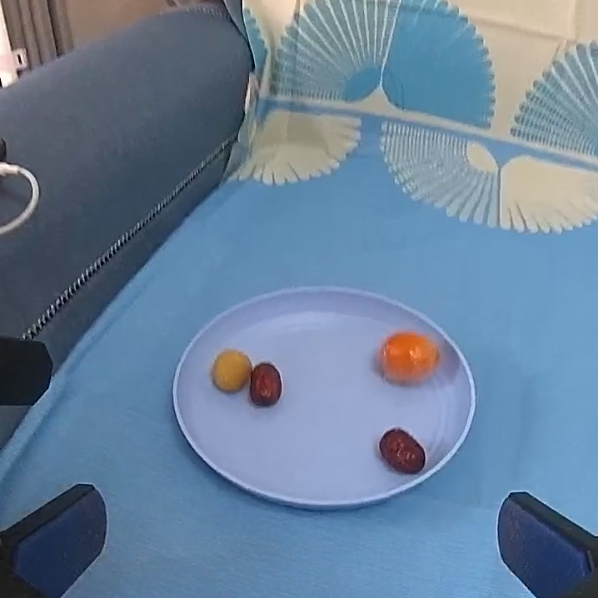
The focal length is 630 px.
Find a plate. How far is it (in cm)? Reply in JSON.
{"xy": [308, 322], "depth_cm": 47.5}
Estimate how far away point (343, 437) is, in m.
0.400
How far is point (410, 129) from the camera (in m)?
0.699
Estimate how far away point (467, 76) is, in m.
0.652
